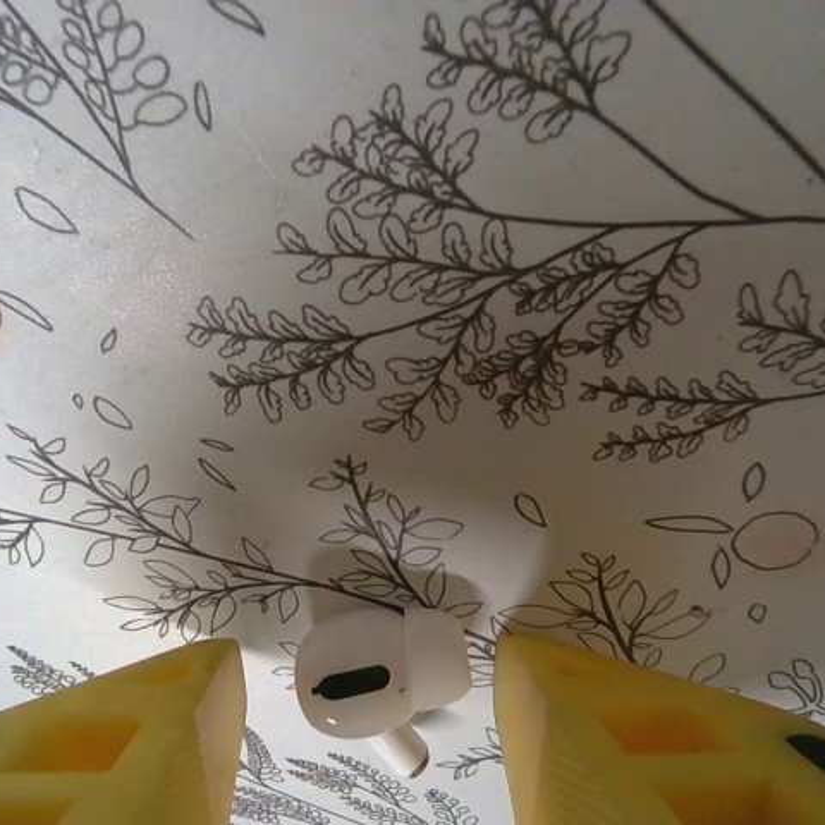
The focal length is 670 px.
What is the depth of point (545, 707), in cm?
7.1
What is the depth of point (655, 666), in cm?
8.9
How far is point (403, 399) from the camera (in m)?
0.073
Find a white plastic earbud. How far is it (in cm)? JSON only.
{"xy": [375, 666], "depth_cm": 8.0}
